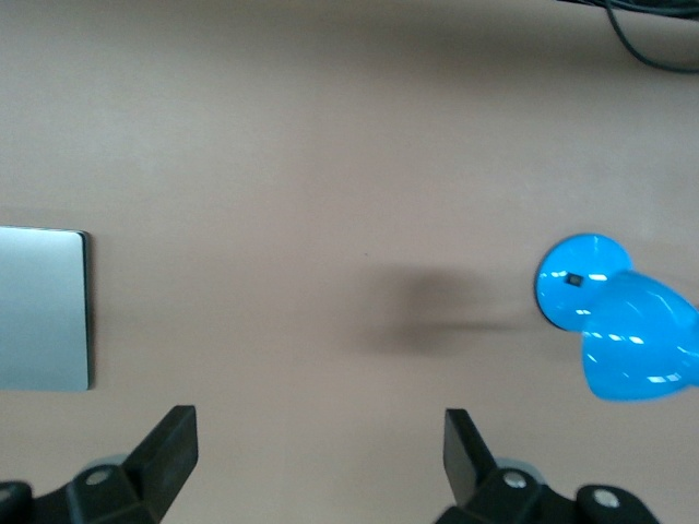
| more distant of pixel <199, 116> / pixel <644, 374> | Pixel <199, 116> |
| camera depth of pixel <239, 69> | 20 inches |
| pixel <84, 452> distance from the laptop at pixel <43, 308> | 8 inches |
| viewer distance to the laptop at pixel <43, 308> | 21 inches |
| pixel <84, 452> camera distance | 22 inches |
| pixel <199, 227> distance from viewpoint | 21 inches |
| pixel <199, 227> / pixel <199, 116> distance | 5 inches |
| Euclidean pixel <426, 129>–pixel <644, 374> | 14 inches |
